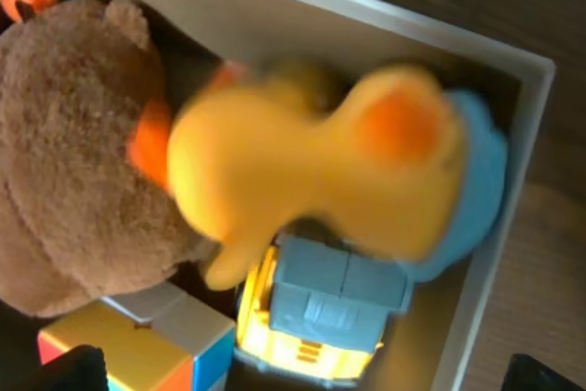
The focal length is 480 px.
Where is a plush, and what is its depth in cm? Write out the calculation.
Location: (78, 235)
Endpoints: (26, 23), (99, 296)
Size in pixels = sqrt((99 - 26)^2 + (296 - 23)^2) = 283 px
Physical size ≈ 9.1 cm
Depth = focal length * physical size / size in pixels = 480 * 9.1 / 283 = 15.4 cm
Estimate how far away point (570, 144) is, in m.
0.24
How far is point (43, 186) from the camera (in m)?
0.14
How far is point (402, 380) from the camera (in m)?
0.17
